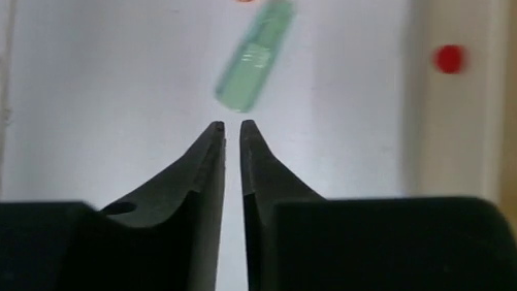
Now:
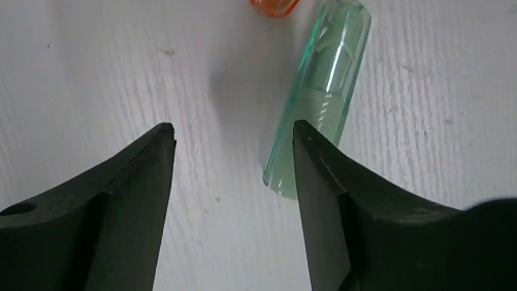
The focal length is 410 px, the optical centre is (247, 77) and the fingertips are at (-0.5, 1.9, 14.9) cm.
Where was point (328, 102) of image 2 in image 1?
[264, 53]
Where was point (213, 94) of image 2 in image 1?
[196, 39]
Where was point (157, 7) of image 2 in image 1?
out of view
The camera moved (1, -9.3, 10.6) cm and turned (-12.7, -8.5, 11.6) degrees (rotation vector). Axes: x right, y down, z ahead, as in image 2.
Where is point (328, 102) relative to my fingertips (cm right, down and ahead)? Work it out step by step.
In image 1: (264, 53)
Lens distortion: small
Without the rotation = (264, 53) rotated by (12.7, 8.5, -11.6) degrees = (312, -51)
Shift in y = -51 - 102 = -153 px
Pixels from centre = -51 - 77 = -128 px
Depth = (focal length · move down - pixels from centre · move ahead) / shift = (410 · (-9.3) - (-128) · 10.6) / (-153) = (-3813 - (-1356.8)) / (-153) = -2456.2 / (-153) = 16.1 cm
Right of the camera = (x - centre x) · depth / focal length = (328 - 247) · 16.1 / 410 = 3.2 cm
Down from the camera = (y - centre y) · depth / focal length = (102 - 77) · 16.1 / 410 = 1.0 cm
From the fingertips = (right, down, depth) - fingertips = (3.2, 1.0, 16.1) - (-0.5, 1.9, 14.9) = (3.7, -0.9, 1.2) cm
Between the fingers? maybe
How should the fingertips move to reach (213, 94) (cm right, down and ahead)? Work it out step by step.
In image 1: (196, 39)
Lens distortion: small
Without the rotation = (196, 39) rotated by (12.7, 8.5, -11.6) degrees = (240, -49)
Shift in y = -49 - 94 = -143 px
Pixels from centre = -49 - 77 = -126 px
Depth = (focal length · move down - pixels from centre · move ahead) / shift = (410 · (-9.3) - (-126) · 10.6) / (-143) = (-3813 - (-1335.6)) / (-143) = -2477.4 / (-143) = 17.3 cm
Right of the camera = (x - centre x) · depth / focal length = (213 - 247) · 17.3 / 410 = -1.4 cm
Down from the camera = (y - centre y) · depth / focal length = (94 - 77) · 17.3 / 410 = 0.7 cm
From the fingertips = (right, down, depth) - fingertips = (-1.4, 0.7, 17.3) - (-0.5, 1.9, 14.9) = (-0.9, -1.2, 2.4) cm
Between the fingers? no
